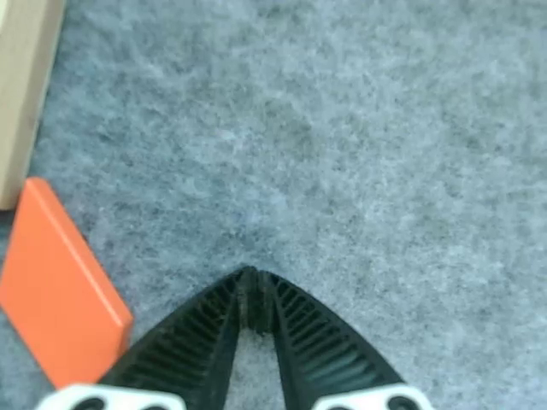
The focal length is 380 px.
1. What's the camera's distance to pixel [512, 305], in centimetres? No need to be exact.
The depth is 14 cm.
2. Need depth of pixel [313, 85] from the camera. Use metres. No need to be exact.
That's 0.12 m.
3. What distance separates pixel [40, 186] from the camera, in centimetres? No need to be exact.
11 cm from the camera.
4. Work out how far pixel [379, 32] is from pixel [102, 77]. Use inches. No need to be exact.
Close to 3 in.
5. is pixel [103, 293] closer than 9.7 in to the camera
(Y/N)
Y
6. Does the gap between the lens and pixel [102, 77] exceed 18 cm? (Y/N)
N
